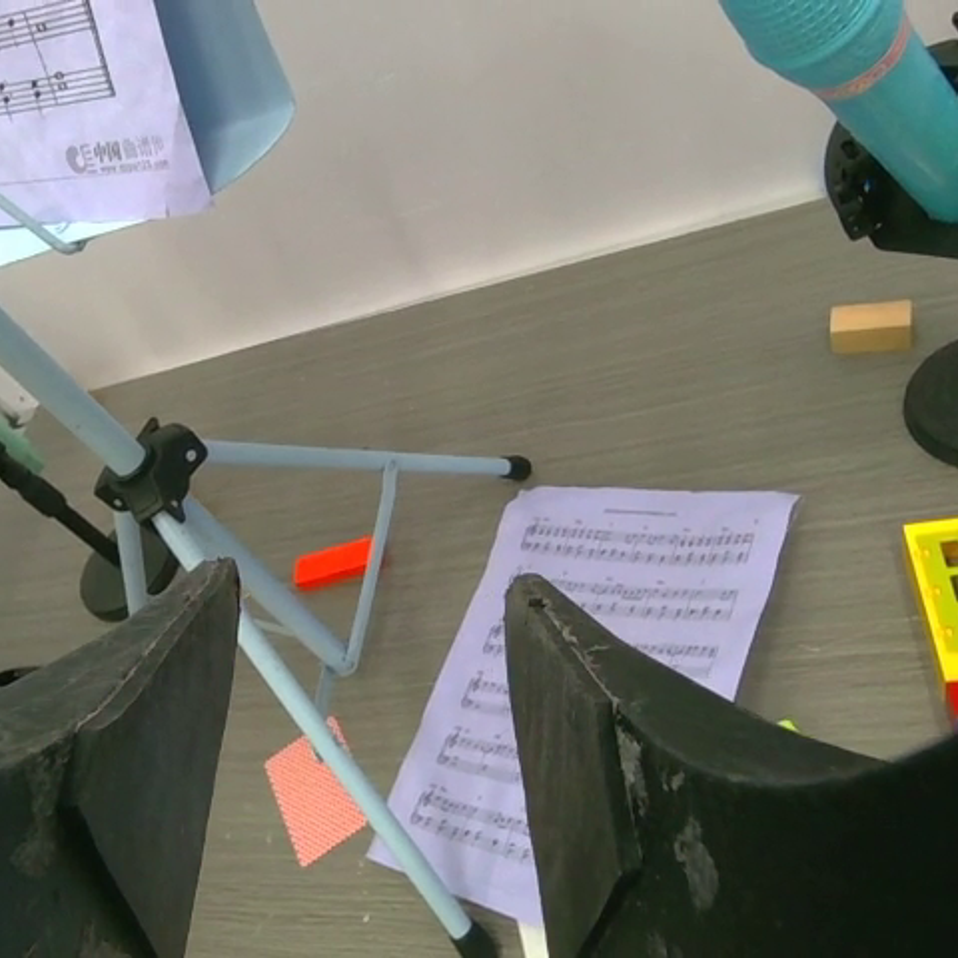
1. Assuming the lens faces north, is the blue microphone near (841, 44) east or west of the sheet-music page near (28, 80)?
east
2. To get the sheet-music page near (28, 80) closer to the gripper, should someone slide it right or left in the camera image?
right
